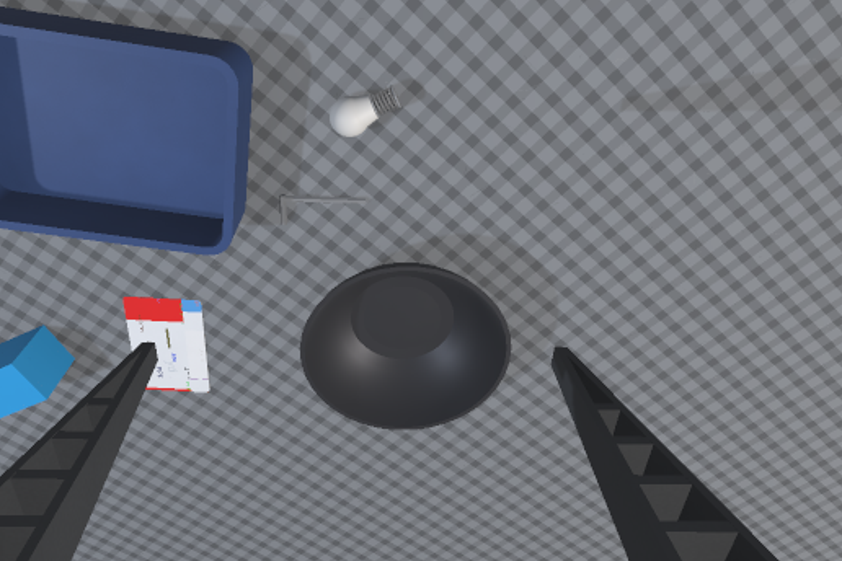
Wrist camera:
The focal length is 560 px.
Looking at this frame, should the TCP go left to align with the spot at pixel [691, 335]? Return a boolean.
false
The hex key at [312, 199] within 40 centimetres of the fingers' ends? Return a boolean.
true
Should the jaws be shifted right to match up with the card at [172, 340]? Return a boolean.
false
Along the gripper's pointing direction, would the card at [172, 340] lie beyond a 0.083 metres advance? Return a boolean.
true
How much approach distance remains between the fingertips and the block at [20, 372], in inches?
6.5
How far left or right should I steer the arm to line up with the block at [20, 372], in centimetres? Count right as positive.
-22.2
